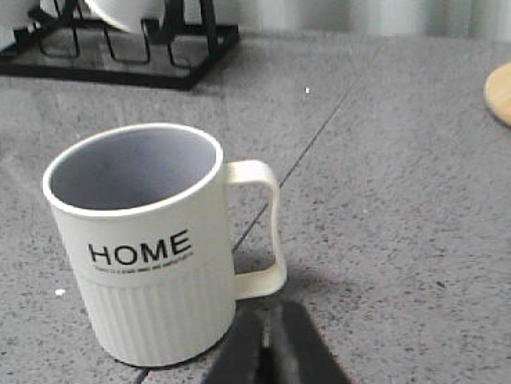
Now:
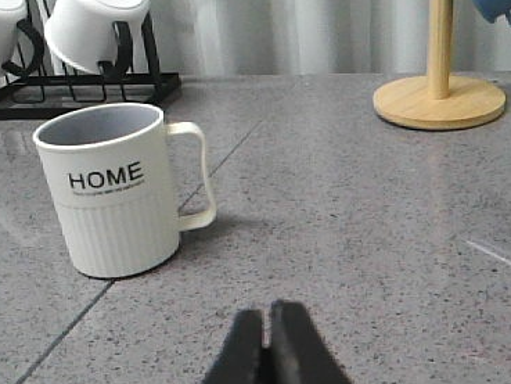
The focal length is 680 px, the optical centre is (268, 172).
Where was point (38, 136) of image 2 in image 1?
[50, 186]
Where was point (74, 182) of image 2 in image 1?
[96, 255]
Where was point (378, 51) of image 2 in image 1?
[486, 12]
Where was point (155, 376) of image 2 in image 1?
out of view
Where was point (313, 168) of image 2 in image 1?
[409, 193]
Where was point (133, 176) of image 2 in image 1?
[177, 250]
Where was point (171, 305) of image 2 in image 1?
out of view
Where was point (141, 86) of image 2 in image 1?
[193, 40]
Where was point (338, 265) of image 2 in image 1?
[454, 381]
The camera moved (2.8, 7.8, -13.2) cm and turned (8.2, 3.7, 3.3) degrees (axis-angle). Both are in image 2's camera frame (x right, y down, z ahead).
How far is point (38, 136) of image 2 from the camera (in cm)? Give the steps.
Same point in image 1: (50, 186)
Lens distortion: small
With the camera's turn undone = (50, 186) rotated by (-8.2, -3.7, -3.3) degrees = (1, 300)
Shift in y = 300 - 136 = 164 px
Pixels from centre = 300 - 172 = 128 px
Depth = (focal length × move down - pixels from centre × move ahead) / shift = (680 × 7.8 - 128 × (-13.2)) / 164 = (5304 - (-1689.6)) / 164 = 6993.6 / 164 = 42.6 cm
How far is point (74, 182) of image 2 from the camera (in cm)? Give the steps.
Same point in image 1: (96, 255)
Lens distortion: small
With the camera's turn undone = (96, 255) rotated by (-8.2, -3.7, -3.3) degrees = (51, 370)
Shift in y = 370 - 182 = 188 px
Pixels from centre = 370 - 172 = 198 px
Depth = (focal length × move down - pixels from centre × move ahead) / shift = (680 × 7.8 - 198 × (-13.2)) / 188 = (5304 - (-2613.6)) / 188 = 7917.6 / 188 = 42.1 cm
